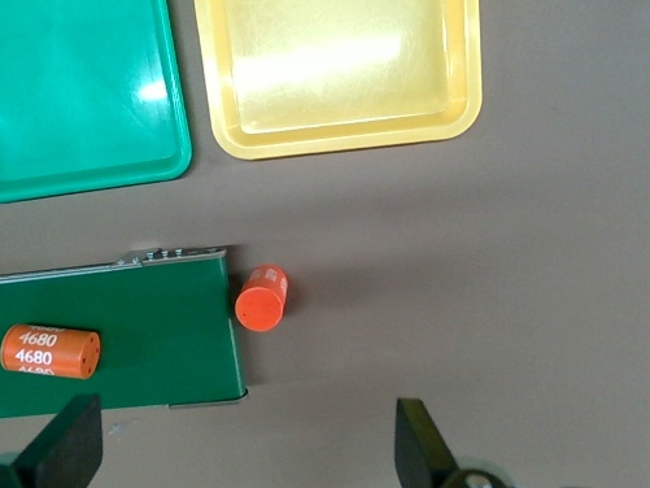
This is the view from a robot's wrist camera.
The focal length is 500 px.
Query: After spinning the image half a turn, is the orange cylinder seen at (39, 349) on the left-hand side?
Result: no
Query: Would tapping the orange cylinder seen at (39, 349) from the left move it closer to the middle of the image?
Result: yes
